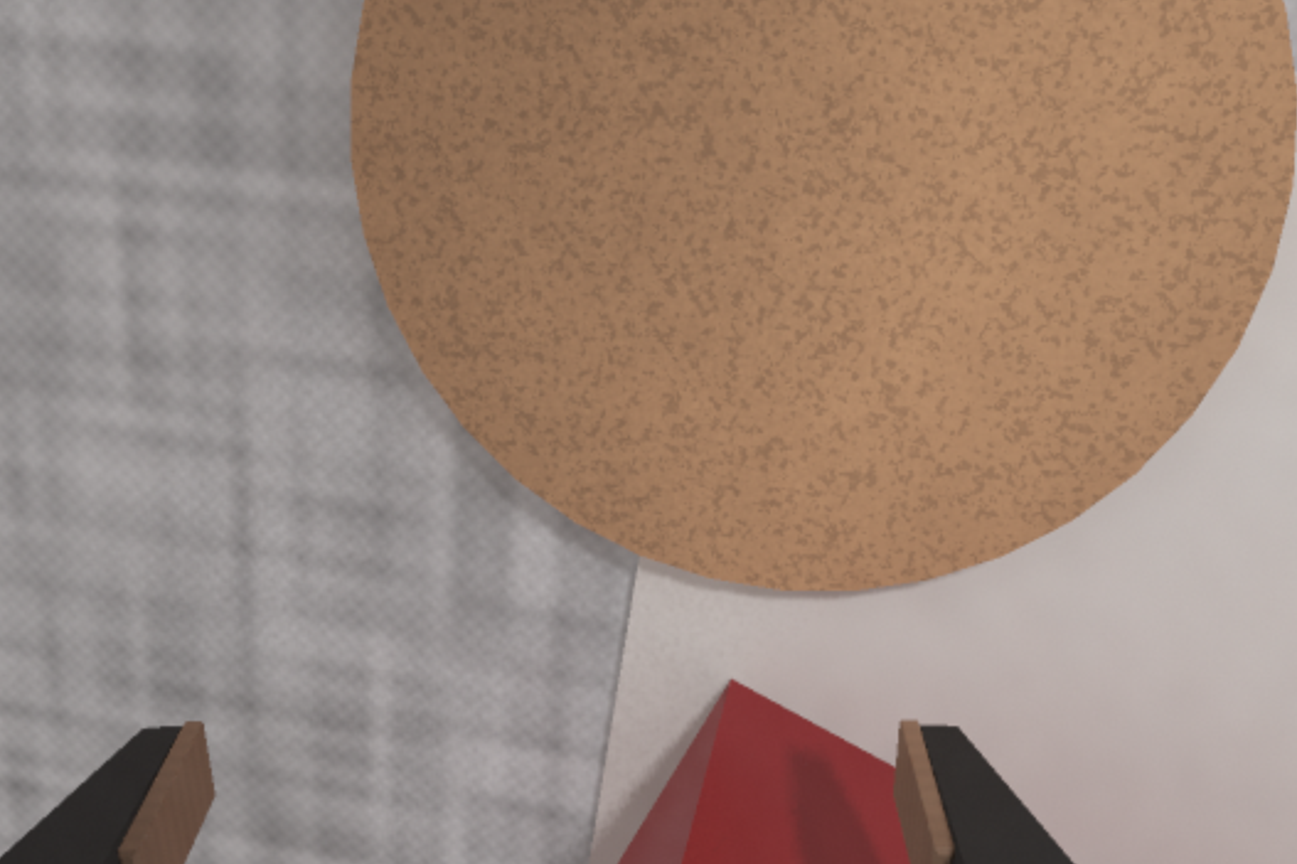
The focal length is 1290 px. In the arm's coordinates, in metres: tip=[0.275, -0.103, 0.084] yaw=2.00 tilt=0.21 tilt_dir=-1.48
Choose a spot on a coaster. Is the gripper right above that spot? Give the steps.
Coaster: at (823, 151)
Spot straight below the gripper: (635, 577)
Gap right in the image: about 0.022 m
Gap up in the image: about 0.055 m
Image right, in the arm's axes = (cos(yaw), sin(yaw)) = (cos(2.00), sin(2.00)) = (-0.416, 0.909)
Image up, in the arm's axes = (-sin(yaw), cos(yaw)) = (-0.909, -0.416)
Move = gap right * image right + gap up * image up = 0.022 * (-0.416, 0.909) + 0.055 * (-0.909, -0.416) = (-0.059, -0.003) m
New position = tip + move = (0.275, -0.103) + (-0.059, -0.003) = (0.216, -0.106) m
Length of the move = sqrt((-0.059)^2 + (-0.003)^2) = 0.059 m
Lined up (within 0.02 m)? 0.059 >= 0.02, so no
